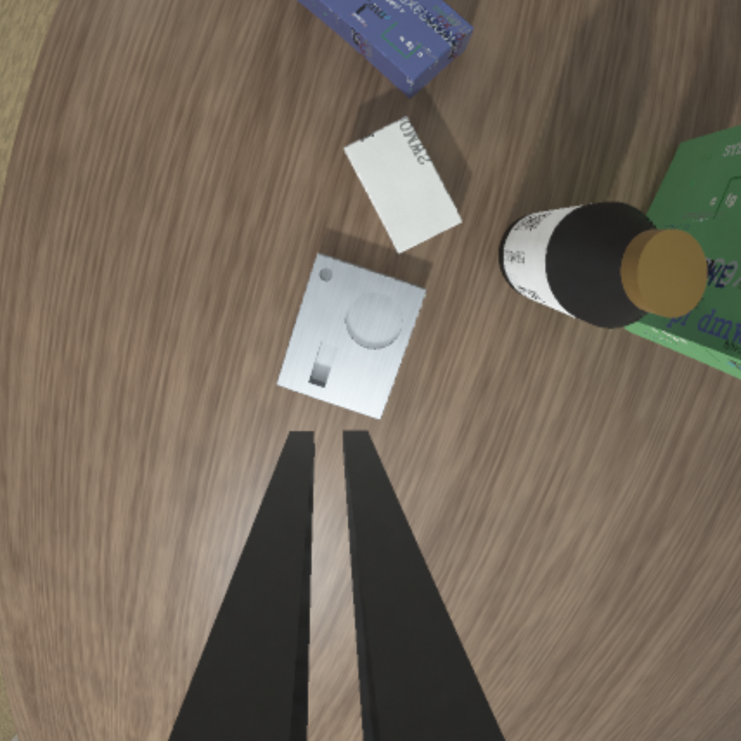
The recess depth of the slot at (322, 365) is 1.1 centimetres.
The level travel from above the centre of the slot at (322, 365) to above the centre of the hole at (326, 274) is 5.6 centimetres.
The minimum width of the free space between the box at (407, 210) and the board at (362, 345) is 1.5 centimetres.
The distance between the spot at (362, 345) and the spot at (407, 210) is 8.7 centimetres.
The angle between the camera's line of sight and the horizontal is 75°.
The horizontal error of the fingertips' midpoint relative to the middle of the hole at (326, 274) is 3.7 centimetres.
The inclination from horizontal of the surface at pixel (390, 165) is 0°.
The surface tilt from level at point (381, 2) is 0°.
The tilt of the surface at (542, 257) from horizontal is 90°.
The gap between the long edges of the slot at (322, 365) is 1.1 centimetres.
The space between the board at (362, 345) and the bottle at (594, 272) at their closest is 4.9 centimetres.
